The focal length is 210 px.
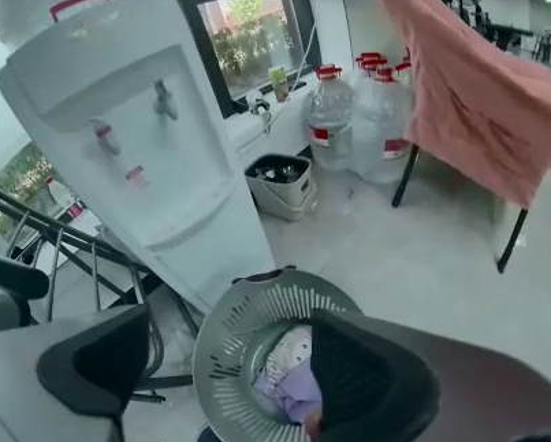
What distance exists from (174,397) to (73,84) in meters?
0.858

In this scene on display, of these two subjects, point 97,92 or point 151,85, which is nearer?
point 97,92

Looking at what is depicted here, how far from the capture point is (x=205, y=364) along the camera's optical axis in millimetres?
362

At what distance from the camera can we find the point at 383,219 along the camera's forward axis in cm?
85.1

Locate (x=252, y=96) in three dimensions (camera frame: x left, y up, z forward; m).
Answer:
(0.100, 0.652, 0.977)

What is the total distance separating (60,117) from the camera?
0.167 meters

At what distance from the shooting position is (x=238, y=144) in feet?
2.699

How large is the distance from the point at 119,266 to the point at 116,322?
0.773m

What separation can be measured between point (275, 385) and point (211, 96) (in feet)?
2.283

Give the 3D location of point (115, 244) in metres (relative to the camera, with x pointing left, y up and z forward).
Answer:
(0.515, -0.083, 0.545)

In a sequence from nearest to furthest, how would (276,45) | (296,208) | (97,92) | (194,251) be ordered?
(97,92) → (194,251) → (296,208) → (276,45)

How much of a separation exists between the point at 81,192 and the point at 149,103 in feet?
0.608

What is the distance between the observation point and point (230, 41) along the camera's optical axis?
90.5cm

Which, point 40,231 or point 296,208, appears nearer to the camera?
point 40,231

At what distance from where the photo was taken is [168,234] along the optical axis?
35.7 centimetres

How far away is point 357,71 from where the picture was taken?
876mm

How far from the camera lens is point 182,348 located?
0.625m

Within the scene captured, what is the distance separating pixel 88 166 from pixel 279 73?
37.53 inches

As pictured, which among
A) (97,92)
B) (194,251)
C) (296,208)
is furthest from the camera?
(296,208)

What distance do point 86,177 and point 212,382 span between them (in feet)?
1.528

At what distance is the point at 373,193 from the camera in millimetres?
951

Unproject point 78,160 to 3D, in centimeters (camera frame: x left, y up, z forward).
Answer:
(28.8, 9.0, 21.3)

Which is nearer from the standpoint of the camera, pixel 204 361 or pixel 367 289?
pixel 204 361
